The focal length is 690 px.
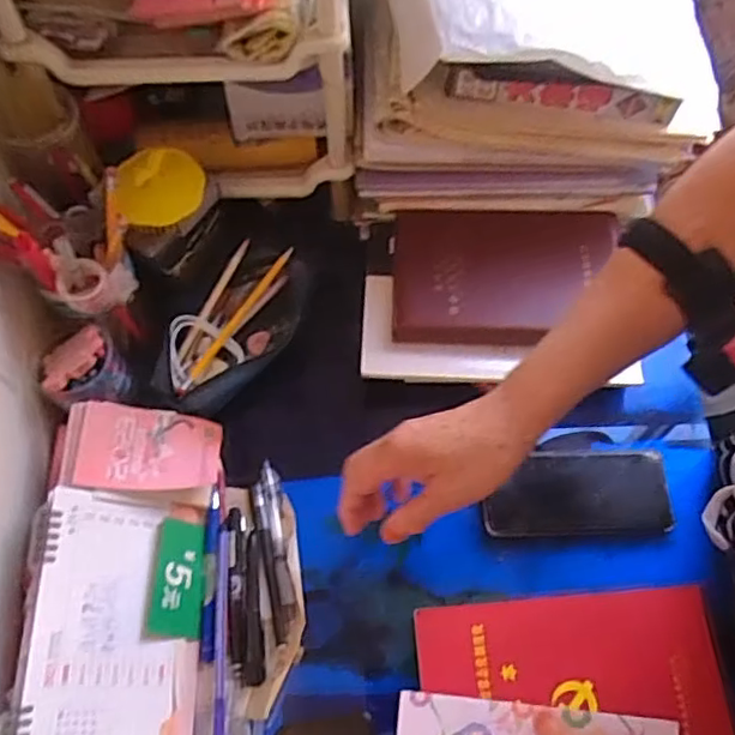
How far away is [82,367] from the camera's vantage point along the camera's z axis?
0.560 metres

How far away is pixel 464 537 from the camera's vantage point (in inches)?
22.95

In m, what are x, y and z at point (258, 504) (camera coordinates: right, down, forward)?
(-0.094, 0.122, 0.597)

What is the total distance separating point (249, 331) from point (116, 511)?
0.699 ft

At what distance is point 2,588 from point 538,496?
43.7 centimetres

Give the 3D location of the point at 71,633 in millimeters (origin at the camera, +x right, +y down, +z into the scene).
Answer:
(-214, 195, 492)

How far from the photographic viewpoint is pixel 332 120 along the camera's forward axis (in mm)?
647

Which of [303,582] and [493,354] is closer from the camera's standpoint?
[303,582]

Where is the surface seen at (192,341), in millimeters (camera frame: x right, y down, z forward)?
(-160, -20, 648)

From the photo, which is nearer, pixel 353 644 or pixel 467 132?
pixel 353 644

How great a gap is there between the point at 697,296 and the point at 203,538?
0.414m

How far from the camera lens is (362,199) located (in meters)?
0.701

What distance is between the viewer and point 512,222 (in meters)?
0.701

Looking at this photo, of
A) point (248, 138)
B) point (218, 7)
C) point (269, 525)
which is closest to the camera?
point (218, 7)

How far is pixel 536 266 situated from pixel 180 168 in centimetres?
32.8

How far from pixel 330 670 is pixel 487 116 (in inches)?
19.17

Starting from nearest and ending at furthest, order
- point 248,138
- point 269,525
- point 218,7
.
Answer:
1. point 218,7
2. point 269,525
3. point 248,138

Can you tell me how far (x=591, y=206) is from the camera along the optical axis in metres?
0.693

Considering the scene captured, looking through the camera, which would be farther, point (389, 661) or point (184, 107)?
point (184, 107)

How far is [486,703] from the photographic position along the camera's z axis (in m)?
0.490

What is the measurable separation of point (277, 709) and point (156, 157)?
17.87 inches

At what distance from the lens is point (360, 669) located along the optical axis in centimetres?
53.9

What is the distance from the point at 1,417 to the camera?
0.541 metres
